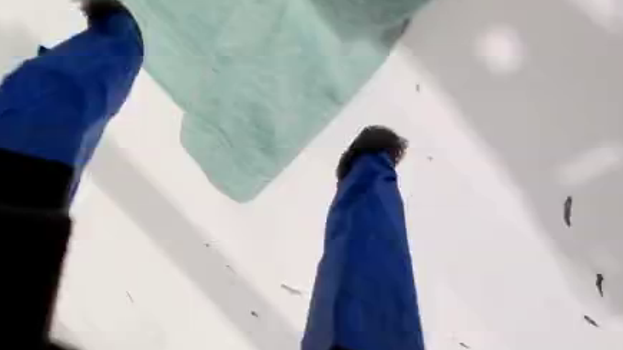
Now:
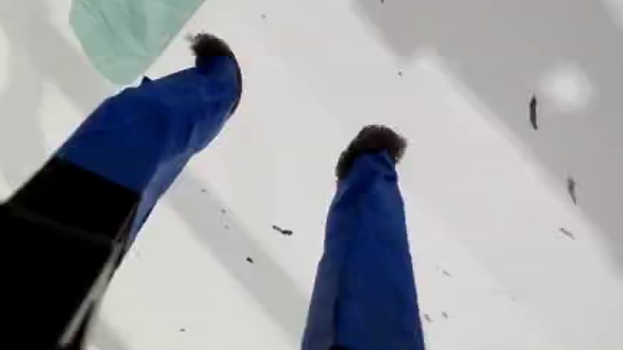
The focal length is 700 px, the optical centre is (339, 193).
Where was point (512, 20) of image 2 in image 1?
[554, 128]
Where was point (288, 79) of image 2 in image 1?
[310, 153]
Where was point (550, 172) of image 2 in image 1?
[579, 266]
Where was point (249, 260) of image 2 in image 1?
[254, 314]
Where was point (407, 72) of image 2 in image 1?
[437, 158]
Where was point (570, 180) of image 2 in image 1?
[599, 274]
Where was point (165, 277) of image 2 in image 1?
[157, 320]
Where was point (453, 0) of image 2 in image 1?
[495, 103]
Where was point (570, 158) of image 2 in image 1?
[601, 256]
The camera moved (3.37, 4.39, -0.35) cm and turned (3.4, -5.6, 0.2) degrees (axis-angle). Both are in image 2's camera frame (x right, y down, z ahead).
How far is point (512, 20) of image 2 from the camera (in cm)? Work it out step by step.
Match in image 1: (554, 128)
Lens distortion: small
Without the rotation = (554, 128) rotated by (-3.4, 5.6, -0.2) degrees = (630, 167)
Shift in y = 167 - 20 = 147 px
Pixels from centre = 167 - 193 = -26 px
Depth = (focal length * move down - pixels from centre * move ahead) / shift = (700 * 4.39 - (-26) * (-0.35)) / 147 = (3073 - 9.1) / 147 = 3063.9 / 147 = 20.8 cm
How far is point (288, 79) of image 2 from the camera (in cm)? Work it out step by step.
Match in image 1: (310, 153)
Lens distortion: small
Without the rotation = (310, 153) rotated by (-3.4, 5.6, -0.2) degrees = (378, 195)
Shift in y = 195 - 79 = 116 px
Pixels from centre = 195 - 193 = 2 px
Depth = (focal length * move down - pixels from centre * move ahead) / shift = (700 * 4.39 - 2 * (-0.35)) / 116 = (3073 - (-0.7)) / 116 = 3073.7 / 116 = 26.5 cm
